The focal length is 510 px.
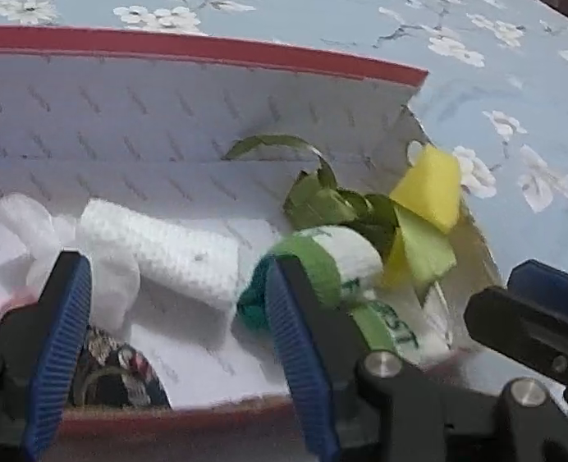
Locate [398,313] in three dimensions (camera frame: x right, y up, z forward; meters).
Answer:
(0.057, -0.042, 0.244)

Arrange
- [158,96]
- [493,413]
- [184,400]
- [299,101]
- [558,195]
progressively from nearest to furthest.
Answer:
[493,413]
[184,400]
[158,96]
[299,101]
[558,195]

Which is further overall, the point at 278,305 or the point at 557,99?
the point at 557,99

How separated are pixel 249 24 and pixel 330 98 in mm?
256

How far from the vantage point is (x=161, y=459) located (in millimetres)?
195

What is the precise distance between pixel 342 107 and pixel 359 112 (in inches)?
0.58

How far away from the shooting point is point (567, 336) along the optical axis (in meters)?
0.132

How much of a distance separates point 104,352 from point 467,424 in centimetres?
14.5

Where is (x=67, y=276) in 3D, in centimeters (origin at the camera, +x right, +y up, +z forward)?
(-4.9, -1.2, 10.8)

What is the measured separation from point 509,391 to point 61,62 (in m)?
0.232

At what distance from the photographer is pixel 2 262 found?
8.62 inches

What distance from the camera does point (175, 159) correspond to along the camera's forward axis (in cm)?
30.1

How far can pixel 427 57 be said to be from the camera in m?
0.588

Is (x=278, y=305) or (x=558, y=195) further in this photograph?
(x=558, y=195)

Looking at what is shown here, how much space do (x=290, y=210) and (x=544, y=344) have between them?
0.606 feet

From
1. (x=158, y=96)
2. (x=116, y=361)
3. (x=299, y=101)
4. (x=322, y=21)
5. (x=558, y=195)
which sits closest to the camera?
(x=116, y=361)

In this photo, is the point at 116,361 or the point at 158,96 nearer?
the point at 116,361

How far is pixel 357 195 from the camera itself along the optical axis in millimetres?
263

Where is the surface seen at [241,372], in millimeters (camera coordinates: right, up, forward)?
(-18, -67, 233)

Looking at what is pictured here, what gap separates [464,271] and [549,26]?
2.879 feet

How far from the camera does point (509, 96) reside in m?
0.573

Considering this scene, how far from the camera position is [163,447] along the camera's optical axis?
0.199m

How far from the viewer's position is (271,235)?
29.0 centimetres
